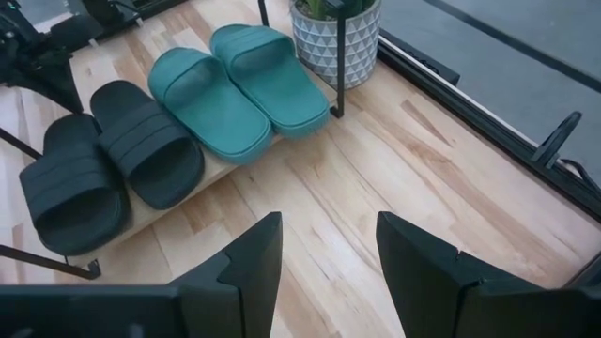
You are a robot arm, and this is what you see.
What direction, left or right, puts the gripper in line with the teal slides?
Left
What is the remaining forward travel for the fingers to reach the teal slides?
Approximately 32.8 centimeters
